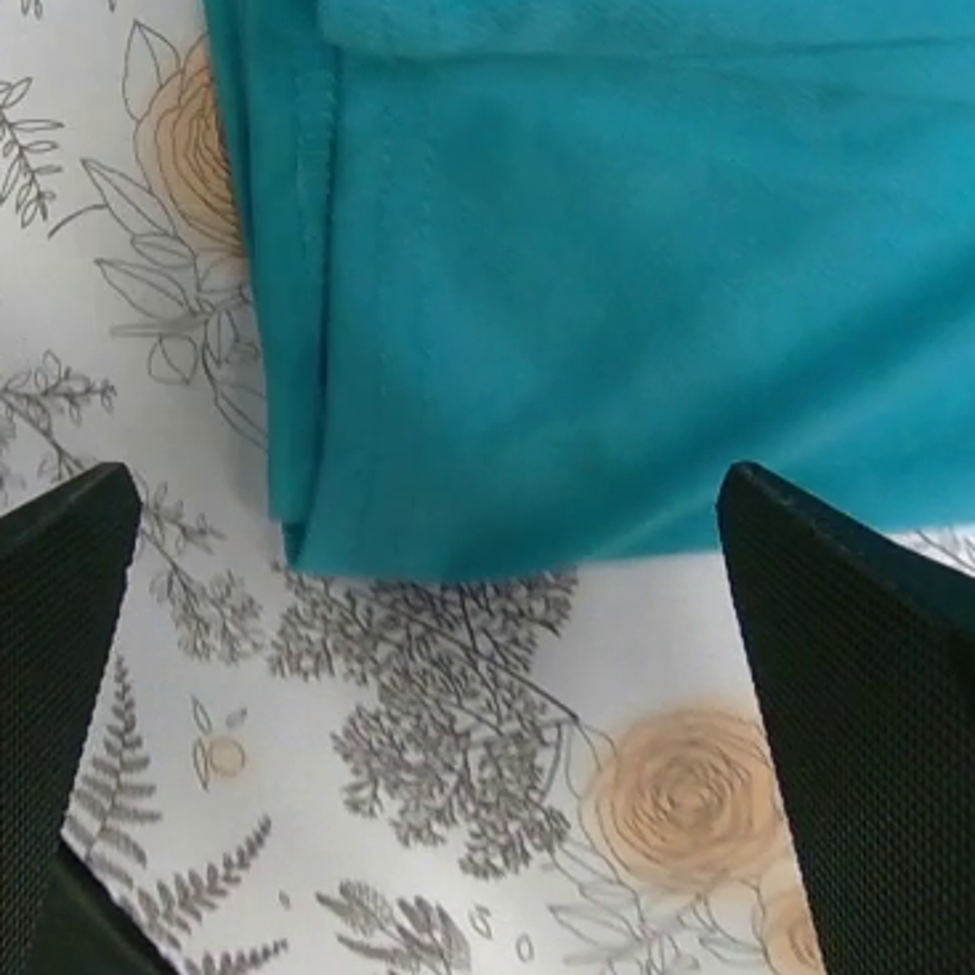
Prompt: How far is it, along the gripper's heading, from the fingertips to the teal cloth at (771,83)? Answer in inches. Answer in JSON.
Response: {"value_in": 2.3}

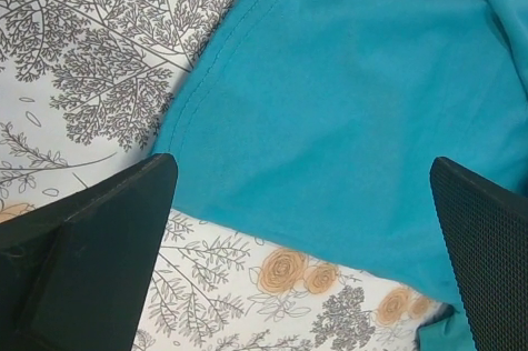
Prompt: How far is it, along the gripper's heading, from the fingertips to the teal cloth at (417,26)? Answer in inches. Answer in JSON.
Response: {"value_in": 6.1}

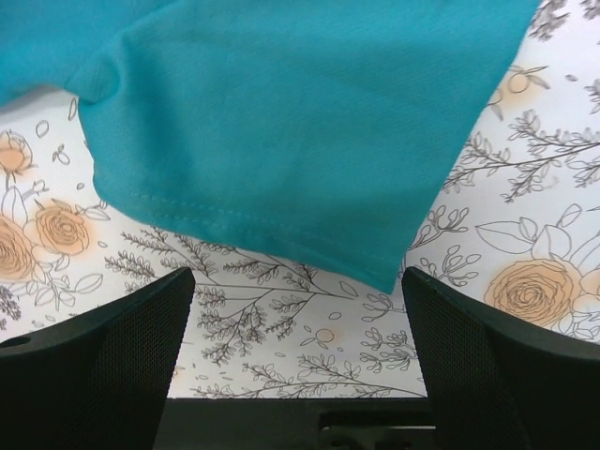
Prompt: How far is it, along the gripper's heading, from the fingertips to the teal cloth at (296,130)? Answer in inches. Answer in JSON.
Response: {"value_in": 1.4}

